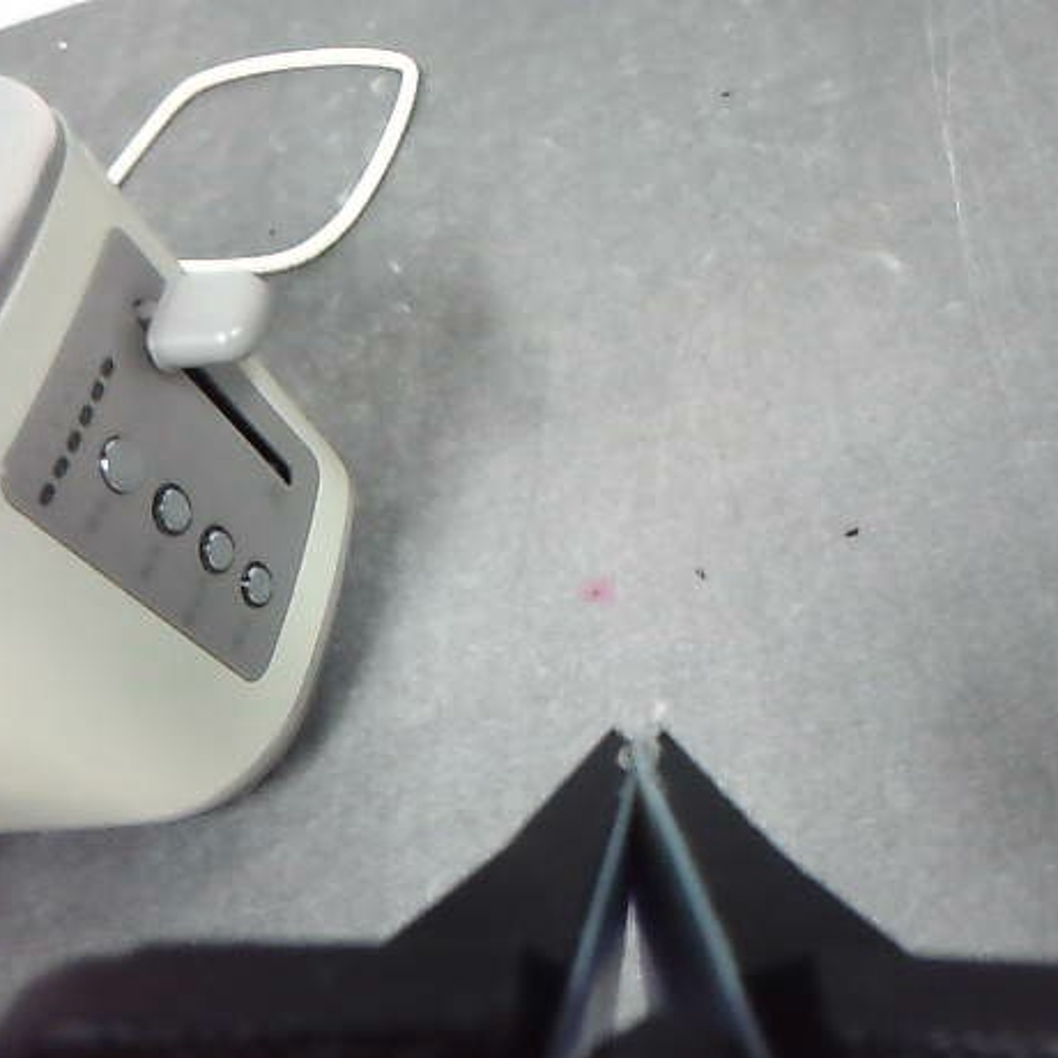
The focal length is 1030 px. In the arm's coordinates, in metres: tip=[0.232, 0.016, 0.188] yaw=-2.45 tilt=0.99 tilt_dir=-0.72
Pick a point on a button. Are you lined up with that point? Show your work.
Button: at (123, 465)
Where the gripper would land, going straight down: (804, 1015)
Offset right in the picture ~ -0.145 m
Offset up in the picture ~ 0.109 m
Picture right, in the arm's axes = (cos(yaw), sin(yaw)) = (cos(-2.45), sin(-2.45)) = (-0.770, -0.638)
Picture up, in the arm's axes = (-sin(yaw), cos(yaw)) = (0.638, -0.770)
Move = offset right * picture right + offset up * picture up = -0.145 * (-0.770, -0.638) + 0.109 * (0.638, -0.770) = (0.181, 0.009) m
New position = tip + move = (0.232, 0.016) + (0.181, 0.009) = (0.413, 0.025) m
Distance to move = sqrt(0.181**2 + 0.009**2) = 0.181 m
Lined up (within 0.02 m)? 0.181 >= 0.02, so no
